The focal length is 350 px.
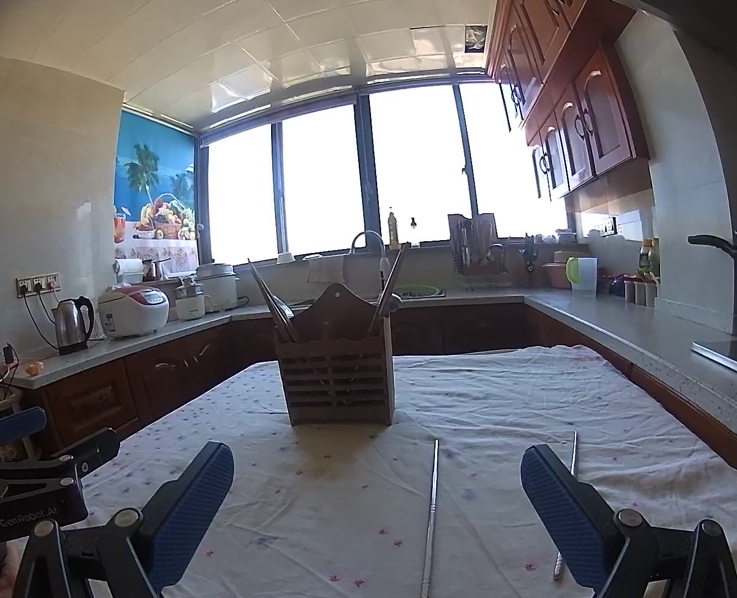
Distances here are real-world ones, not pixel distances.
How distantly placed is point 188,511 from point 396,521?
8.52 inches

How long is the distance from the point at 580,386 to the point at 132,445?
2.246 feet

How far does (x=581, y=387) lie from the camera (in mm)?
453

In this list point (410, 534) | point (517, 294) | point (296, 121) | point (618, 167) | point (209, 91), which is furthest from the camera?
point (296, 121)

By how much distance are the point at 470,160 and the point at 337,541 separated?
2.256m

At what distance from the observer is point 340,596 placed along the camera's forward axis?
0.515 feet

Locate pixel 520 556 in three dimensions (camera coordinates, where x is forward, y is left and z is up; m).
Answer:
(0.170, -0.106, -0.173)

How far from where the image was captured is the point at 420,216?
216.7 cm

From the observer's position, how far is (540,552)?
16.9 centimetres

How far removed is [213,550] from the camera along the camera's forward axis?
0.198 meters

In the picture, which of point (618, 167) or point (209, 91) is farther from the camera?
point (209, 91)

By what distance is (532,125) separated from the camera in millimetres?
1525

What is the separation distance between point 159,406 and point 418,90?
2.422 meters

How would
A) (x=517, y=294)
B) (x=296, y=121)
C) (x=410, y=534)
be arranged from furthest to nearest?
1. (x=296, y=121)
2. (x=517, y=294)
3. (x=410, y=534)

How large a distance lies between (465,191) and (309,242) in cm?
110.1

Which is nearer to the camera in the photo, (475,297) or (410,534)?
(410,534)

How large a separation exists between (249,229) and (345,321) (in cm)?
222.8

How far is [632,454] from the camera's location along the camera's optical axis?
0.830 ft

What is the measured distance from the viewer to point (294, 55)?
5.489 feet

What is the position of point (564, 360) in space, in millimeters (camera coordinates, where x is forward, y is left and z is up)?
(586, -381, -109)

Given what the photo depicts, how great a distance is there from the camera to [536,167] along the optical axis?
1.770m

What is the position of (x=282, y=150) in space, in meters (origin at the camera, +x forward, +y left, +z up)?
(2.359, 0.633, 1.125)
